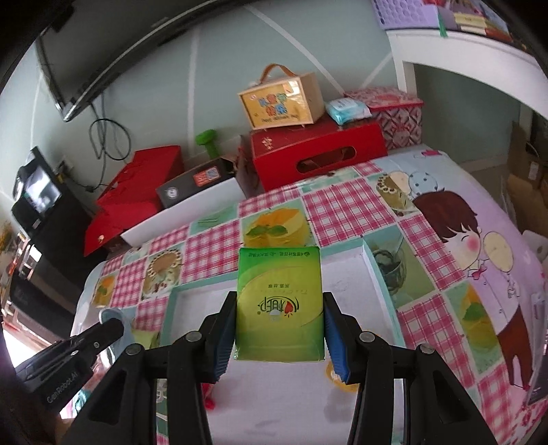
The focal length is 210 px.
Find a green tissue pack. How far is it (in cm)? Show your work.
Location: (278, 304)
Edge pixels: (237, 306), (322, 303)
Size in the image = √((322 - 237)² + (306 - 303)²) = 85 px
Physical size ≈ 4.3 cm
Distance from the camera = focal length × physical size / size in the image = 210 × 4.3 / 85 = 10.6 cm
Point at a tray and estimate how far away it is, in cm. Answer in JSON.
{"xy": [364, 262], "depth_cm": 24.7}
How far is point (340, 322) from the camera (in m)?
0.085
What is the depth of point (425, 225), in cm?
24.9
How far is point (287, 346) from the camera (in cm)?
9.3
